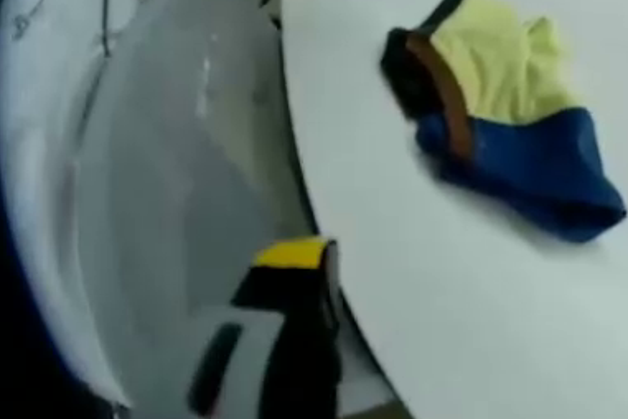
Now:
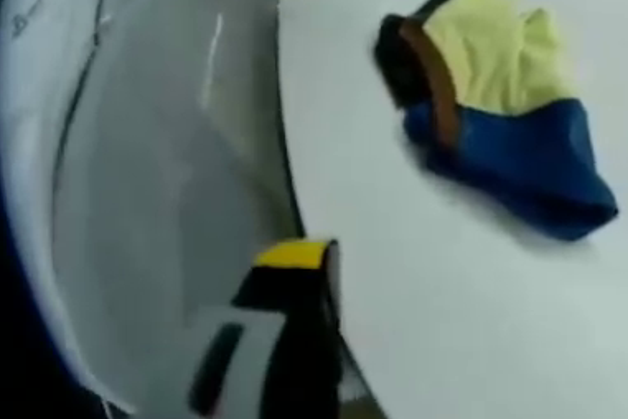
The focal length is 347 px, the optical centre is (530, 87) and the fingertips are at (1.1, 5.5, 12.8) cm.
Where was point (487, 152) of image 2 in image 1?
[499, 162]
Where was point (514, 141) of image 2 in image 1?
[525, 151]
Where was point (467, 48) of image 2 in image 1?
[474, 60]
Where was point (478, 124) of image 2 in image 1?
[490, 136]
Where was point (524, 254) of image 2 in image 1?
[535, 257]
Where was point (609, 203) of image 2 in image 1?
[617, 205]
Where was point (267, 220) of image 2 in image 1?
[275, 228]
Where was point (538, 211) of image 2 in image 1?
[549, 216]
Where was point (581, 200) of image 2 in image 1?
[590, 203]
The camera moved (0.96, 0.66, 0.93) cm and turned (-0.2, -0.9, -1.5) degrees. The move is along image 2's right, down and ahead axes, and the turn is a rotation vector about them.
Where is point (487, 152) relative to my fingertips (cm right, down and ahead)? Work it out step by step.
Match in image 1: (499, 162)
Lens distortion: small
With the camera's turn undone = (499, 162) rotated by (0.2, 0.9, 1.5) degrees = (503, 160)
Parallax in x = 503 - 487 = 16 px
Pixels from centre = 503 - 530 = -27 px
Depth = (focal length * move right - pixels from centre * move ahead) / parallax = (347 * 0.96 - (-27) * 0.93) / 16 = (333.12 - (-25.11)) / 16 = 358.23 / 16 = 22.4 cm
Right of the camera ≈ -2.9 cm
Down from the camera ≈ 4.3 cm
Offset = (right, down, depth) - fingertips = (-2.9, 4.3, 22.4) - (1.1, 5.5, 12.8) = (-4.0, -1.2, 9.6) cm
Between the fingers? no
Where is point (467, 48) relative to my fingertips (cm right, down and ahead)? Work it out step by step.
Match in image 1: (474, 60)
Lens distortion: small
With the camera's turn undone = (474, 60) rotated by (0.2, 0.9, 1.5) degrees = (480, 57)
Parallax in x = 480 - 467 = 13 px
Pixels from centre = 480 - 530 = -50 px
Depth = (focal length * move right - pixels from centre * move ahead) / parallax = (347 * 0.96 - (-50) * 0.93) / 13 = (333.12 - (-46.5)) / 13 = 379.62 / 13 = 29.2 cm
Right of the camera = (x - centre x) * depth / focal length = (467 - 530) * 29.2 / 347 = -5.3 cm
Down from the camera = (y - centre y) * depth / focal length = (48 - 87) * 29.2 / 347 = -3.3 cm
Offset = (right, down, depth) - fingertips = (-5.3, -3.3, 29.2) - (1.1, 5.5, 12.8) = (-6.4, -8.8, 16.4) cm
Between the fingers? no
